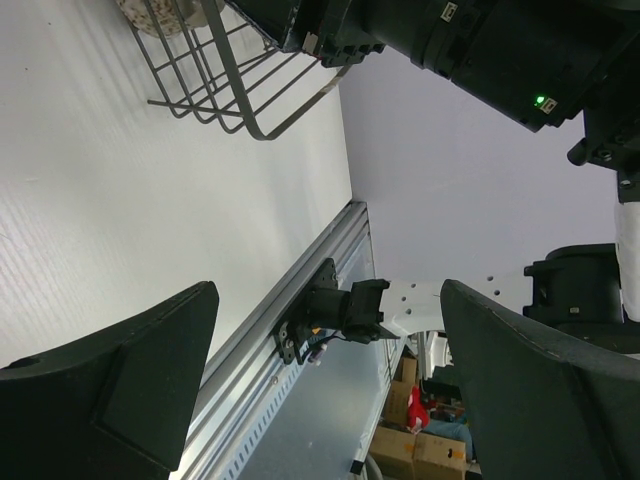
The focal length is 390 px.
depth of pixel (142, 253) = 13.1 inches
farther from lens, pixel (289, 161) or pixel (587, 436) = pixel (289, 161)
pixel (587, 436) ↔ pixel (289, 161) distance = 20.3 inches
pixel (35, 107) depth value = 9.9 inches
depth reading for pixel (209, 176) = 15.9 inches
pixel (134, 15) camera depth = 11.2 inches
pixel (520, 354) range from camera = 3.4 inches
